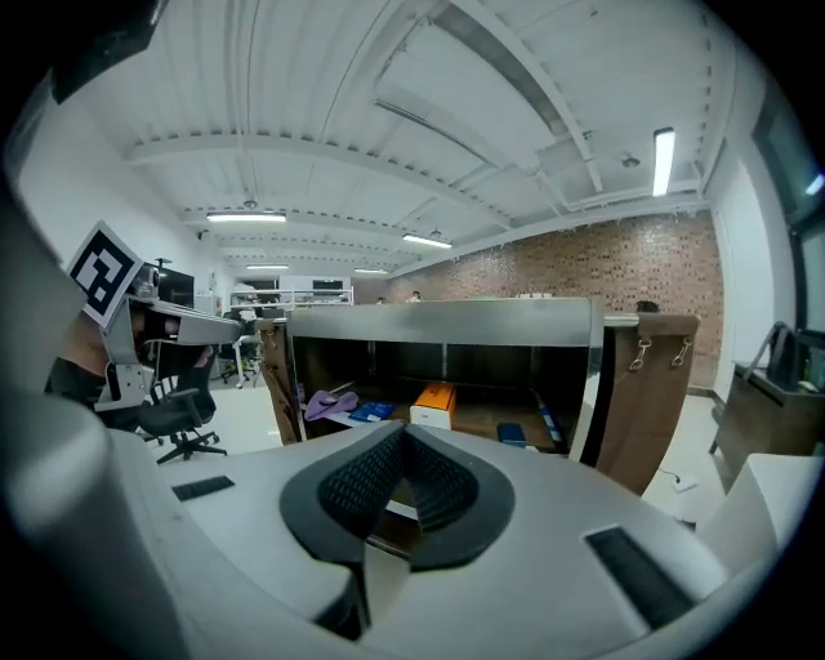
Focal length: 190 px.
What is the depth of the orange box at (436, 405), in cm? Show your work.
True size: about 9.7 cm
Opposite edges: (413, 402), (454, 408)
Size in pixels = sqrt((454 - 413)^2 + (408 - 402)^2) = 41 px
Depth = focal length * true size / size in pixels = 190 * 9.7 / 41 = 45.0 cm
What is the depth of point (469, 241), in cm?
416.2
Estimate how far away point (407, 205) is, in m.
2.98
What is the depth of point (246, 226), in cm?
290.3
